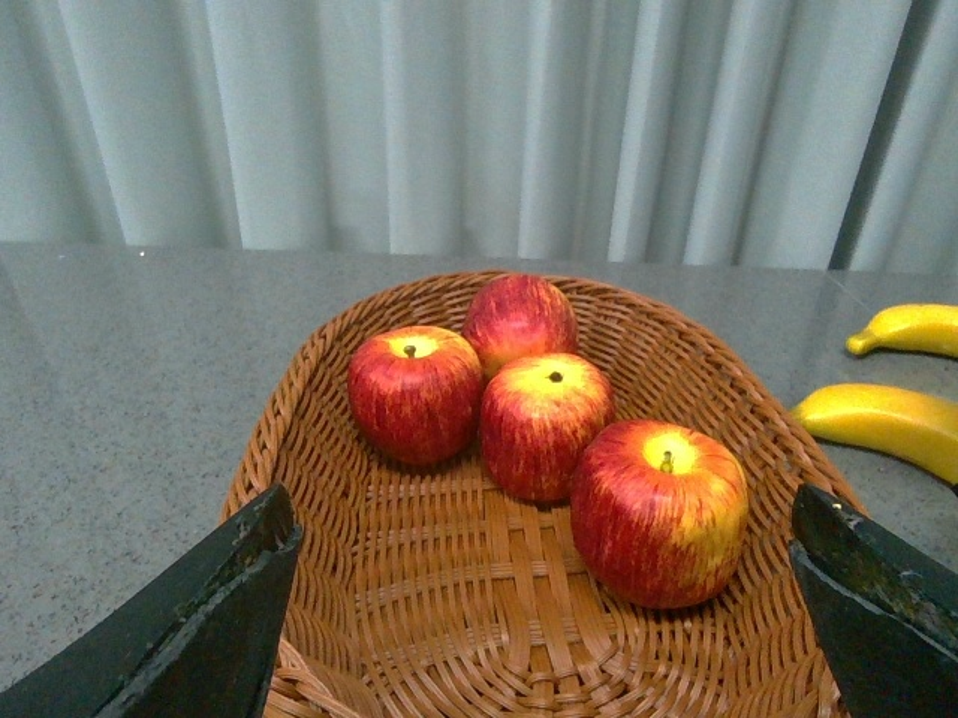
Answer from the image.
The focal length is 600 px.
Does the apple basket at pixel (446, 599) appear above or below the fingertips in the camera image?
below
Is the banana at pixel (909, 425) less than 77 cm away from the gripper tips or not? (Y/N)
Y
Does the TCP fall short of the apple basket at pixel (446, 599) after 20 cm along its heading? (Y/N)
N
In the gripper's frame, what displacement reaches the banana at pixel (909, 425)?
24.2 cm to the right, 13.2 cm down, 20.3 cm forward
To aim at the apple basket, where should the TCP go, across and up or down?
2.2 cm to the left, 13.9 cm down
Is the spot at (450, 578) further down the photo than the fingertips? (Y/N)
Y
